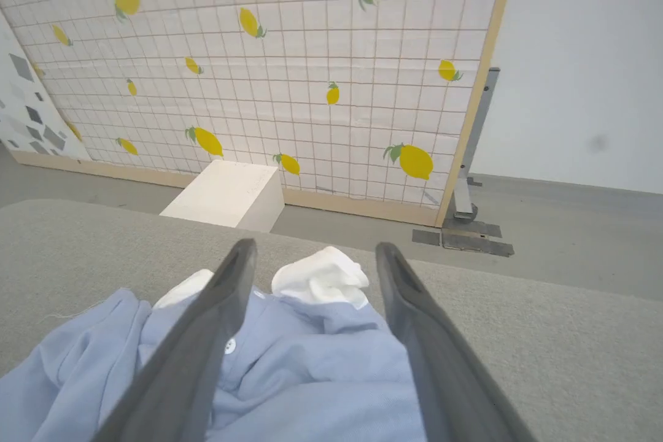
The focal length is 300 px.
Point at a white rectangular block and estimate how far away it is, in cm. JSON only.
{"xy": [224, 194], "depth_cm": 80.8}
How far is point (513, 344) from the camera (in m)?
0.245
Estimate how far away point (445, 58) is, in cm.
57.3
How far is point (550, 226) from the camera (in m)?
0.823
